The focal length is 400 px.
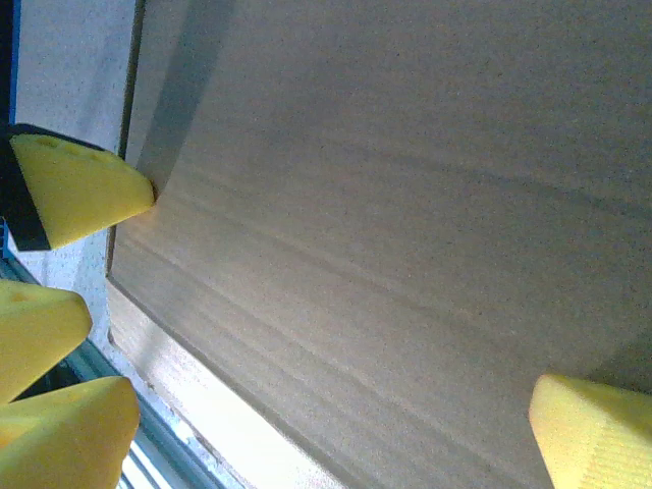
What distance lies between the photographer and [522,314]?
0.097 meters

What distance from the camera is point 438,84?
105 mm

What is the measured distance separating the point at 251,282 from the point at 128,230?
105 mm

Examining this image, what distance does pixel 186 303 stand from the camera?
0.205 meters

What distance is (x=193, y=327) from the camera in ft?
0.671

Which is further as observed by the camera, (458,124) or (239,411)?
(239,411)

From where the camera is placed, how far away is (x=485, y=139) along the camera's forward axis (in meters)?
0.099

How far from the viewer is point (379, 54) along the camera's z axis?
11.5 cm

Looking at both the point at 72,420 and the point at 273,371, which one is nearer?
the point at 72,420

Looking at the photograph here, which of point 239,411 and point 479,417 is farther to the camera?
point 239,411

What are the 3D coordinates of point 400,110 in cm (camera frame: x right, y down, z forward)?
(2.1, -3.9, 11.3)

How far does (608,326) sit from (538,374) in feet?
0.066

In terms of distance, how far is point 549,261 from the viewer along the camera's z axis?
0.090m

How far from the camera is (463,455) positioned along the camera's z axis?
11.4cm

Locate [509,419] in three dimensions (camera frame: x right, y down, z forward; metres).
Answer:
(0.048, 0.045, 0.103)

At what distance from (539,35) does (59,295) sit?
143mm

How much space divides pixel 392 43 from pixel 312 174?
0.048 meters
